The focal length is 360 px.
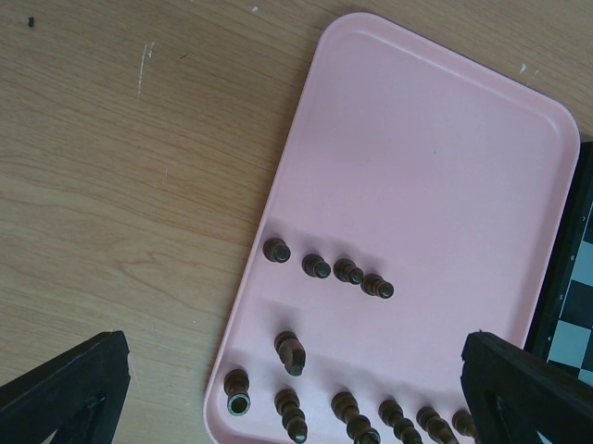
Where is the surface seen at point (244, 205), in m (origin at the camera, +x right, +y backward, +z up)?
(-0.033, -0.242, 0.012)

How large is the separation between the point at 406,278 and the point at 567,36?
0.784 ft

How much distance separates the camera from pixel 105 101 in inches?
8.76

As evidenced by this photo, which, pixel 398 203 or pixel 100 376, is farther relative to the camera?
pixel 398 203

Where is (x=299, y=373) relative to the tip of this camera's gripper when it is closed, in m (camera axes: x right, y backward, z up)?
(0.003, -0.119, -0.054)

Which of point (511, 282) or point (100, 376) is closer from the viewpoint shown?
point (100, 376)

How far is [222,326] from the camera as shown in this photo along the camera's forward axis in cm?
24.1

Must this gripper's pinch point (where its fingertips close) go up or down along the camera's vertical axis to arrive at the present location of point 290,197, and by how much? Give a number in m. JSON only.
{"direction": "up", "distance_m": 0.052}

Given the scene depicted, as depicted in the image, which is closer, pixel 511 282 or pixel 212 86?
pixel 212 86

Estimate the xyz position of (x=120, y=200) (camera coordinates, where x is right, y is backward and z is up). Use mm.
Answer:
(-108, -226, 15)

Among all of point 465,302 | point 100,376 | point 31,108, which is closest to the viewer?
point 100,376

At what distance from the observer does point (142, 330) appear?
230mm

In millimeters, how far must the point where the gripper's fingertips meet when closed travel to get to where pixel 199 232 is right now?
157

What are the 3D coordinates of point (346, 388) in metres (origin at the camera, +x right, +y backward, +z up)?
(0.038, -0.257, -0.118)

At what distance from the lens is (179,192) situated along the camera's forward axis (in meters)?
0.233

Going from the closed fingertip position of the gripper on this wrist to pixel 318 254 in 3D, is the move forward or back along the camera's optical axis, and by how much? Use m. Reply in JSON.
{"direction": "forward", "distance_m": 0.155}

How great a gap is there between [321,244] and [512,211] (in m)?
0.158

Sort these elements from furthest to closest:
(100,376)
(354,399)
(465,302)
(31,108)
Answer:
(465,302), (354,399), (31,108), (100,376)

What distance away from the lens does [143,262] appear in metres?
0.229

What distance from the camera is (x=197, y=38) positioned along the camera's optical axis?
0.233 metres

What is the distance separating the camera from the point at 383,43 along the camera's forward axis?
10.07 inches

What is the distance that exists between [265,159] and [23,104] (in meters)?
0.148

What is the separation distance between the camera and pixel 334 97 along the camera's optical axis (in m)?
0.251

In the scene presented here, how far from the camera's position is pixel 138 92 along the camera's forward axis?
0.743ft

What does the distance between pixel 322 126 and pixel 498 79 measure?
5.58 inches

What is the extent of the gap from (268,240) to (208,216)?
4.2cm

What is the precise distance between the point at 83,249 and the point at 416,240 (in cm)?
22.4
